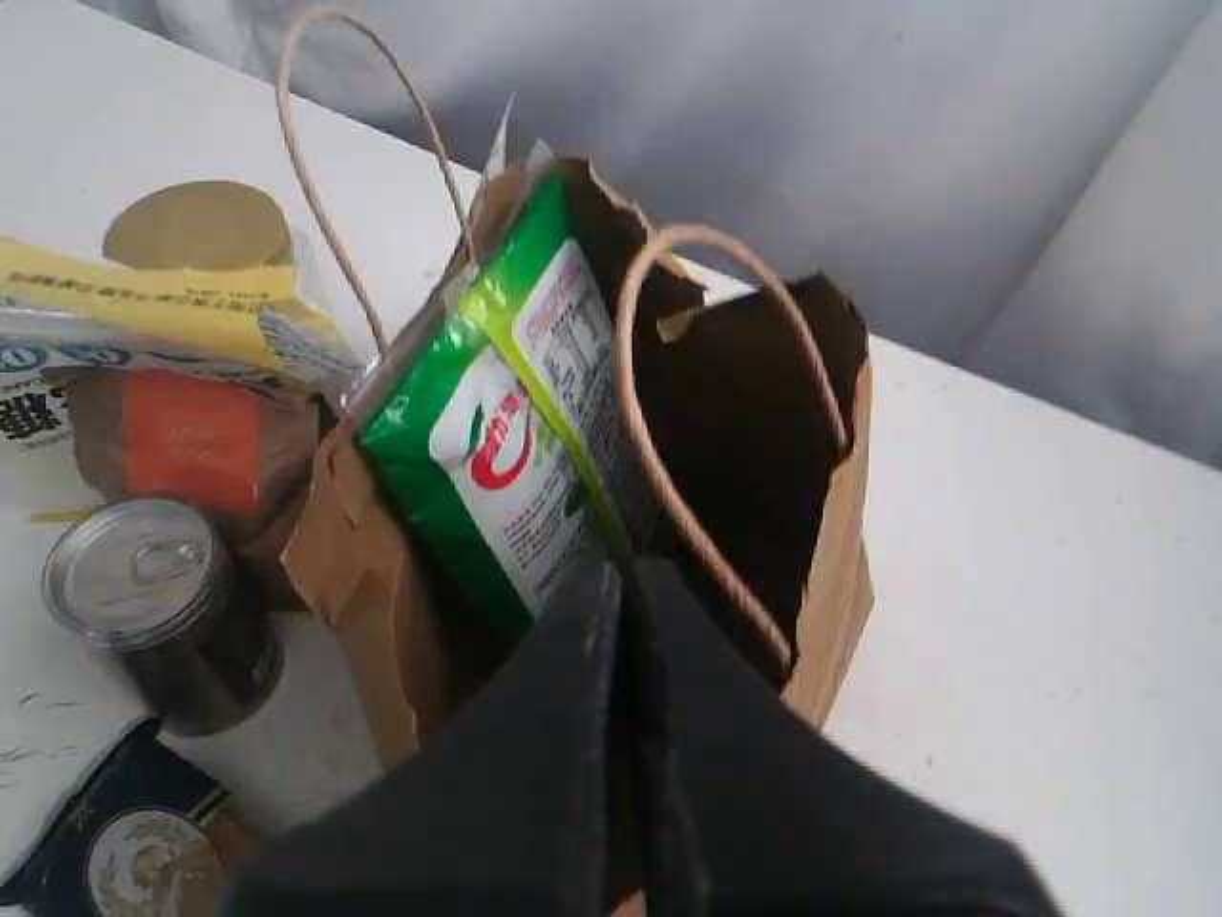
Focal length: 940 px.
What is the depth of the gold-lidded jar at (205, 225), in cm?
48.6
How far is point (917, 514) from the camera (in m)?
0.605
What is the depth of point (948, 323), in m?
0.823
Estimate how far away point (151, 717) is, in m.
0.478
